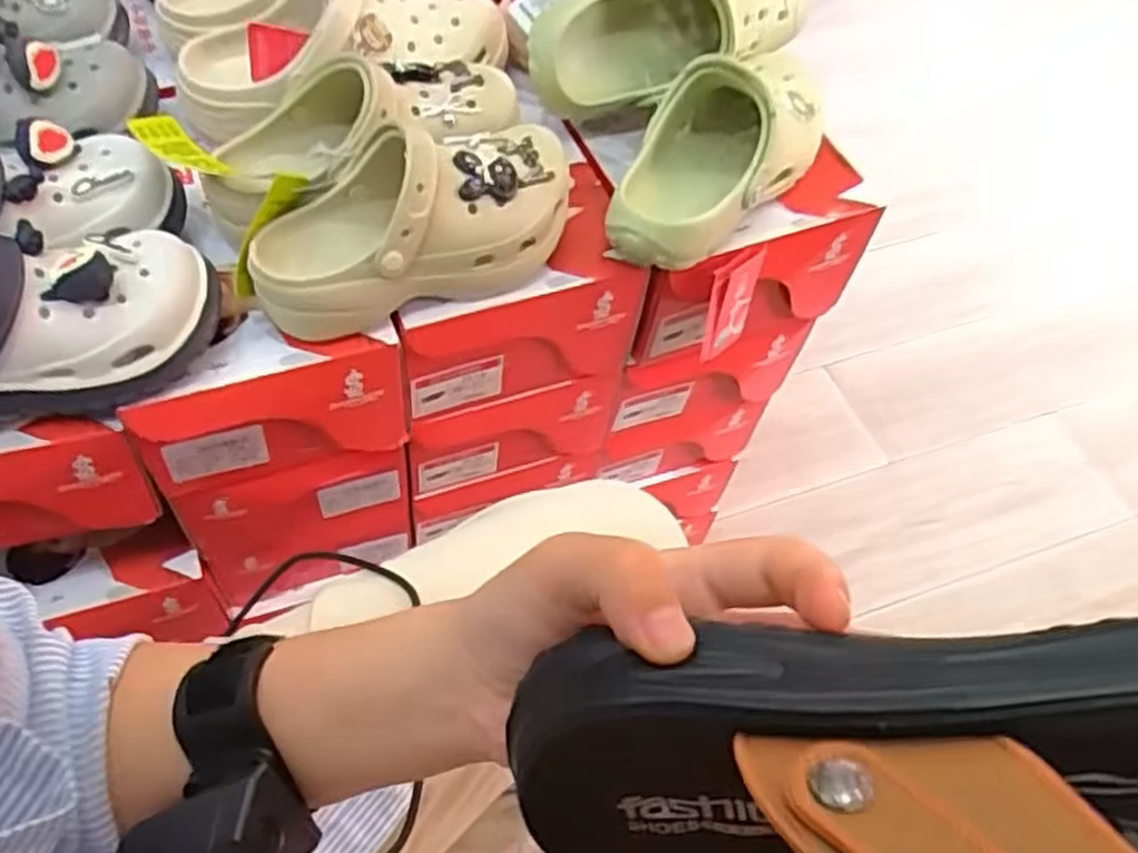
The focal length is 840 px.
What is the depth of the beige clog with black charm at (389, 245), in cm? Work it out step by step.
Endpoints: (246, 268), (570, 173)
True size: about 23.7 cm
Size in pixels = sqrt((570 - 246)^2 + (268 - 173)^2) = 338 px
Distance from the camera = focal length * true size / size in pixels = 840 * 23.7 / 338 = 58.9 cm
